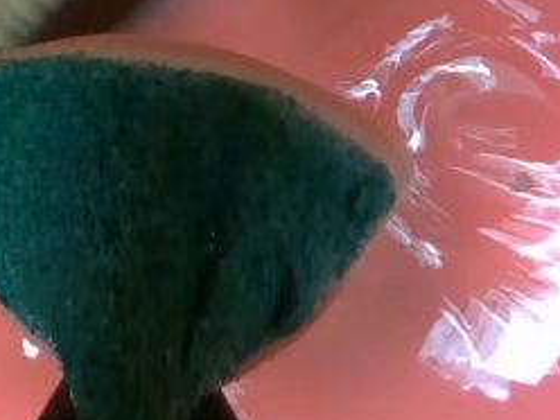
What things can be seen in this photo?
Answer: A dark green fuzzy pad, a glossy pinkish-red surface, dark gripper tips
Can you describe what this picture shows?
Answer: A close-up of a dark green, rough-textured pad, pinched at the bottom between dark gripper tips, in front of a glossy pinkish-red surface.
How far is the point @ column 540, row 290 to the dark green sponge @ column 145, row 215? Measure in mm.
Answer: 109
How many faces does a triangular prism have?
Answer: A triangular prism has five faces.
Along the viewing direction, how far away is the spot at pixel column 441, row 247? Measure in mm.
Answer: 158
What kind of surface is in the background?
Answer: It is a smooth, shiny, pinkish-red surface with bright reflections.
